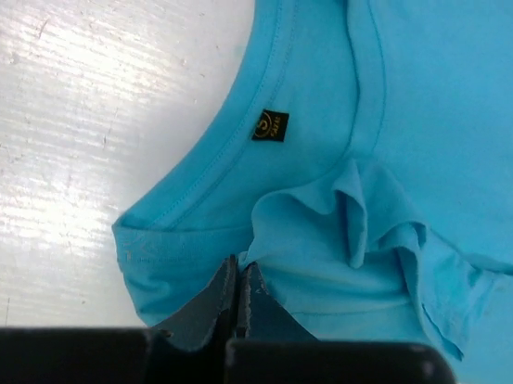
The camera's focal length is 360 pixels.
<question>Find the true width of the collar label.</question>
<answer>1.6 cm</answer>
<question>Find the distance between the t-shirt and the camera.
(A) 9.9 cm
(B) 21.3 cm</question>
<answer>B</answer>
